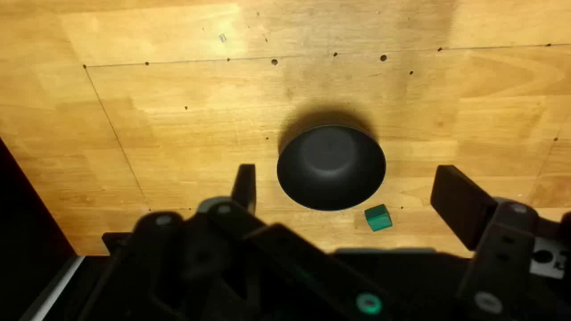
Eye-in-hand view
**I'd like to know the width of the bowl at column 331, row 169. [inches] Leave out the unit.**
7.2

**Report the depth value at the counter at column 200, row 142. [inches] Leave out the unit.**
23.5

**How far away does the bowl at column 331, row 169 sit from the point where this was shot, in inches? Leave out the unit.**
24.3

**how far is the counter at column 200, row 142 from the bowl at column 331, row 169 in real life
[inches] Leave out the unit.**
9.7

